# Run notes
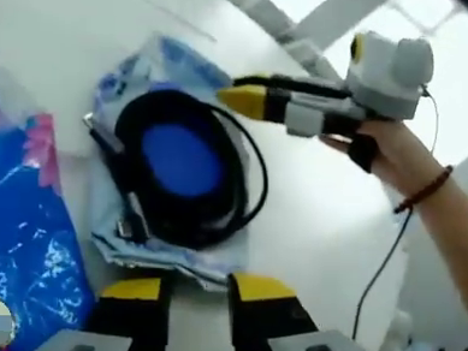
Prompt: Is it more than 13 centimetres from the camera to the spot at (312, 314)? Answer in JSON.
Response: {"estimate": true}

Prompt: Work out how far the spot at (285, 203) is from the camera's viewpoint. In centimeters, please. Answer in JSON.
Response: {"estimate_cm": 26.2}

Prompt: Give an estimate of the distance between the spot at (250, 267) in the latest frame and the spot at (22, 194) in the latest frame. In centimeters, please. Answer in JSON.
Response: {"estimate_cm": 14.8}

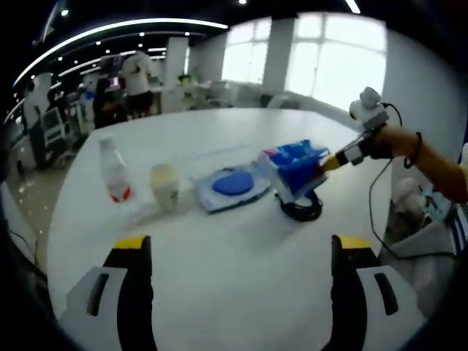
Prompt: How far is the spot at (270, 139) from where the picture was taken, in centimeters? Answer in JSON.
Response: {"estimate_cm": 67.9}

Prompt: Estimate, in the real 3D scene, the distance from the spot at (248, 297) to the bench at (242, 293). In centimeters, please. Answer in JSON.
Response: {"estimate_cm": 1.3}

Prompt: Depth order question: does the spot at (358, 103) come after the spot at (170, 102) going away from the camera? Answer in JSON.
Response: {"estimate": false}

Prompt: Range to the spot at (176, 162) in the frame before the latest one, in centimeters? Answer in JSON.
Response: {"estimate_cm": 14.5}

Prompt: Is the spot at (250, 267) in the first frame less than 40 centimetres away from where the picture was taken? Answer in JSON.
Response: {"estimate": true}

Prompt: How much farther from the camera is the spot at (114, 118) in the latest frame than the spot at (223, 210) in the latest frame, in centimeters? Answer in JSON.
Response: {"estimate_cm": 128.3}

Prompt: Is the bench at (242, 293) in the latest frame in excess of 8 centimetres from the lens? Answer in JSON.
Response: {"estimate": true}

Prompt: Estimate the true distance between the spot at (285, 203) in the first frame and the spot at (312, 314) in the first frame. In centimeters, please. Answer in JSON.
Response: {"estimate_cm": 11.6}

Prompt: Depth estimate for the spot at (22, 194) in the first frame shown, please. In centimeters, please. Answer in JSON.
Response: {"estimate_cm": 6.9}

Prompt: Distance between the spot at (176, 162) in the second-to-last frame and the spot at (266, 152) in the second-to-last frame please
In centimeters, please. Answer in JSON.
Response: {"estimate_cm": 16.4}

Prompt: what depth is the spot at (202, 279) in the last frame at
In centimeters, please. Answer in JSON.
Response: {"estimate_cm": 18.7}

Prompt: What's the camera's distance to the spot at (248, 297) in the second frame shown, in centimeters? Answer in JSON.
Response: {"estimate_cm": 17.0}

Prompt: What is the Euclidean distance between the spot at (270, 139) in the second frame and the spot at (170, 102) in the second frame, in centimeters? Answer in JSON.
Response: {"estimate_cm": 270.2}

